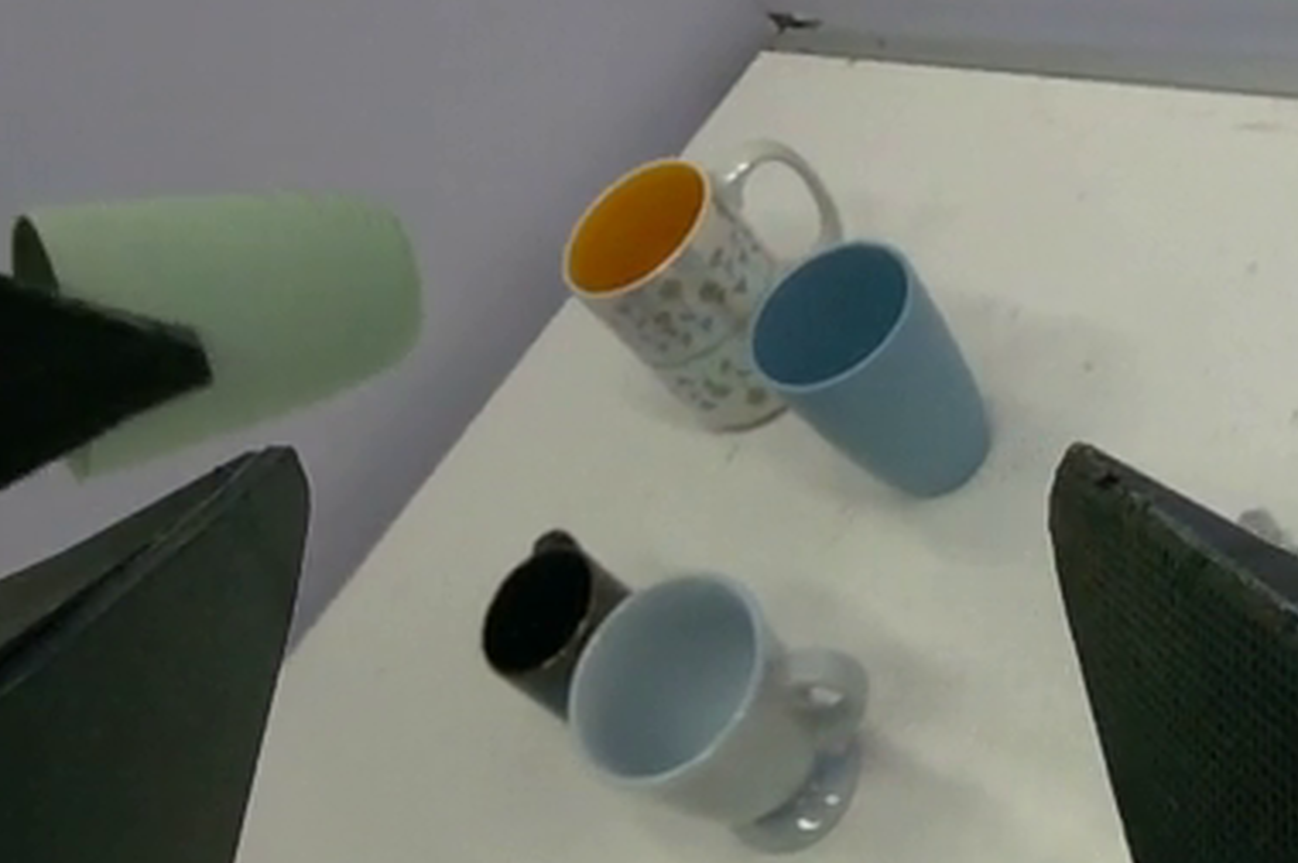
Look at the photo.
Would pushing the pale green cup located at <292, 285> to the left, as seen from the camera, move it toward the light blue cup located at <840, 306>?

no

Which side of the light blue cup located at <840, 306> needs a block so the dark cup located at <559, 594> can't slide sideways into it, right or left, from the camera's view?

left

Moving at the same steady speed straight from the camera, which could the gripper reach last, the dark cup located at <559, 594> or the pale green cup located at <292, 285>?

the dark cup

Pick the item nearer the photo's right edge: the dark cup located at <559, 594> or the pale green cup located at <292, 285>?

the dark cup

